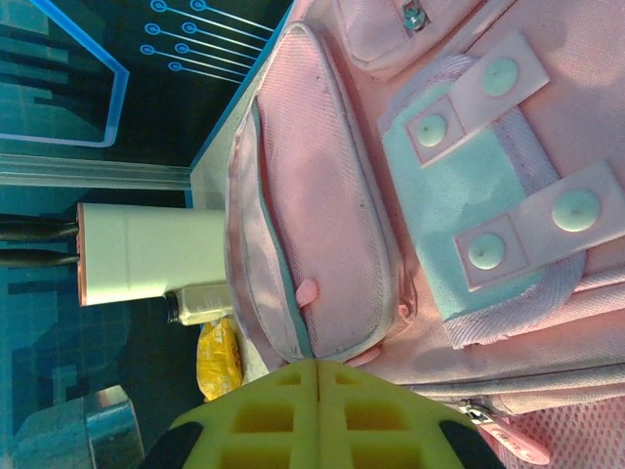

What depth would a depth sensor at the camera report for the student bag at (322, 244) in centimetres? approximately 23.4 cm
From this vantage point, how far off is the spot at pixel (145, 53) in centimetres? approximately 49.2 cm
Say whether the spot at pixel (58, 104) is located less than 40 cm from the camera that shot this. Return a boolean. false
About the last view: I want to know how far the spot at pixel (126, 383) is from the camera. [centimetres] approximately 67.8 cm
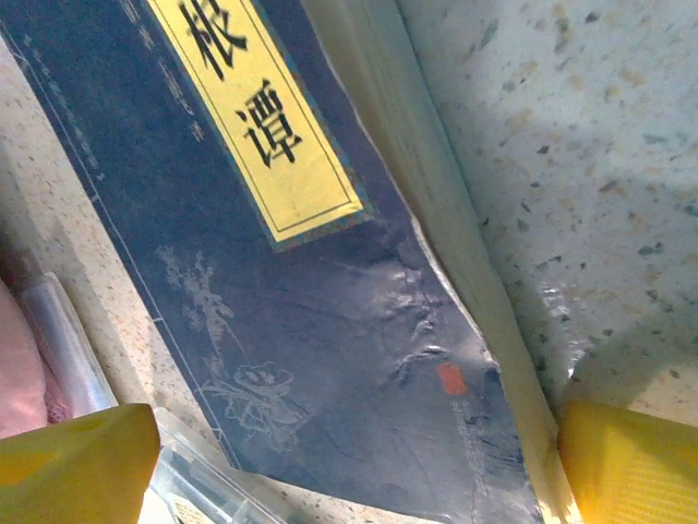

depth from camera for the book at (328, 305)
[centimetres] approximately 10.3 cm
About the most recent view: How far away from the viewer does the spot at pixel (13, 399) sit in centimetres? approximately 22.1 cm
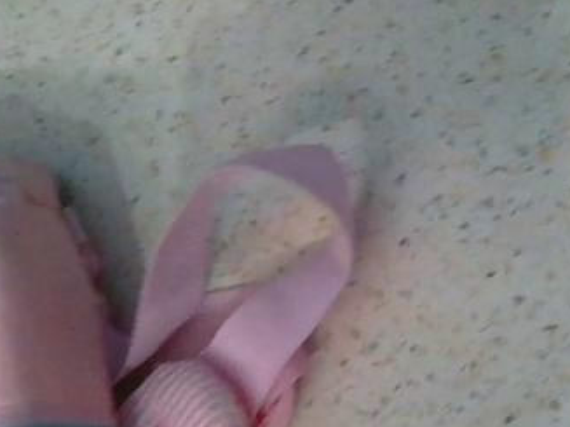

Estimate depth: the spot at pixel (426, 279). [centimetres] approximately 18.3 cm
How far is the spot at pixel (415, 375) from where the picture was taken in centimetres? approximately 17.9 cm
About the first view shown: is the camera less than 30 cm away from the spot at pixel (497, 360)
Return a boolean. true
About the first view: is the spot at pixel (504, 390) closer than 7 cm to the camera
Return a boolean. false
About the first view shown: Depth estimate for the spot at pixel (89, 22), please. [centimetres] approximately 43.7 cm
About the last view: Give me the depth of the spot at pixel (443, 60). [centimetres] approximately 19.3 cm
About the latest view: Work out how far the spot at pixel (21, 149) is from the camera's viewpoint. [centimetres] approximately 29.4 cm
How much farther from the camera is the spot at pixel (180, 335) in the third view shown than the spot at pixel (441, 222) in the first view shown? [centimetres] 5.8 cm
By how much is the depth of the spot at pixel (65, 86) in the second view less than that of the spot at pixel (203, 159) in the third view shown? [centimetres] 10.6 cm
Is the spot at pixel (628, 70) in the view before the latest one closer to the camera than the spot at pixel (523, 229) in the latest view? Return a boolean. true
